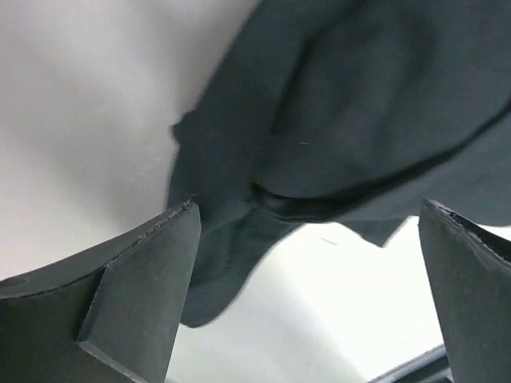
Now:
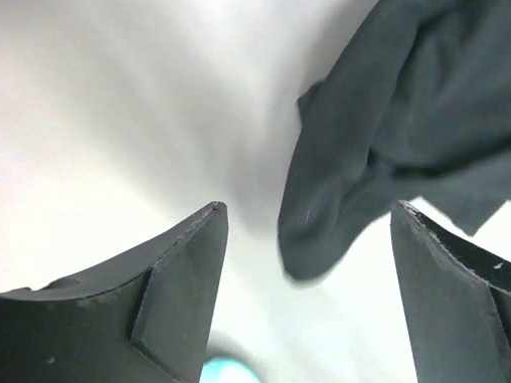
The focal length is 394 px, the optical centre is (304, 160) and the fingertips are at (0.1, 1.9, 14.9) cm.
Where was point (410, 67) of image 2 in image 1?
[295, 94]
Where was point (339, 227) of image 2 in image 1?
[231, 266]
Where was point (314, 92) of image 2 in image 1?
[185, 122]
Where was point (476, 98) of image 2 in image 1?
[380, 121]
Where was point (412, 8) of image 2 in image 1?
[291, 24]
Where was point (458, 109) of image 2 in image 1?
[359, 134]
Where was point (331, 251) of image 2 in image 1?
[222, 292]
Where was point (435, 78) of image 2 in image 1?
[327, 103]
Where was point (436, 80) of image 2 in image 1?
[328, 105]
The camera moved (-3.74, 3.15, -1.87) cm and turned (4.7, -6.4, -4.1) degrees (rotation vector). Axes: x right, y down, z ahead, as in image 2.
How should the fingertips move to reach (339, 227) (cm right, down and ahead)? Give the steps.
Match in image 1: (231, 266)
Lens distortion: small
Without the rotation = (231, 266) rotated by (-4.7, 6.4, 4.1) degrees = (266, 296)
Parallax in x = 266 - 339 = -73 px
Pixels from centre = 266 - 304 = -38 px
Depth = (focal length * move right - pixels from centre * move ahead) / parallax = (394 * (-3.74) - (-38) * (-1.87)) / (-73) = (-1473.56 - 71.06) / (-73) = -1544.62 / (-73) = 21.2 cm
Right of the camera = (x - centre x) * depth / focal length = (339 - 304) * 21.2 / 394 = 1.9 cm
Down from the camera = (y - centre y) * depth / focal length = (227 - 160) * 21.2 / 394 = 3.6 cm
Offset = (right, down, depth) - fingertips = (1.9, 3.6, 21.2) - (0.1, 1.9, 14.9) = (1.8, 1.7, 6.3) cm
Between the fingers? no
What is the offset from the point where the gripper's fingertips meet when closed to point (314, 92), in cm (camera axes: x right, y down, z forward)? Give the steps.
Match in image 1: (185, 122)
Lens distortion: small
Without the rotation = (185, 122) rotated by (-4.7, 6.4, 4.1) degrees = (234, 148)
Parallax in x = 234 - 314 = -80 px
Pixels from centre = 234 - 304 = -70 px
Depth = (focal length * move right - pixels from centre * move ahead) / parallax = (394 * (-3.74) - (-70) * (-1.87)) / (-80) = (-1473.56 - 130.9) / (-80) = -1604.46 / (-80) = 20.1 cm
Right of the camera = (x - centre x) * depth / focal length = (314 - 304) * 20.1 / 394 = 0.5 cm
Down from the camera = (y - centre y) * depth / focal length = (92 - 160) * 20.1 / 394 = -3.5 cm
Offset = (right, down, depth) - fingertips = (0.5, -3.5, 20.1) - (0.1, 1.9, 14.9) = (0.4, -5.4, 5.2) cm
Between the fingers? no
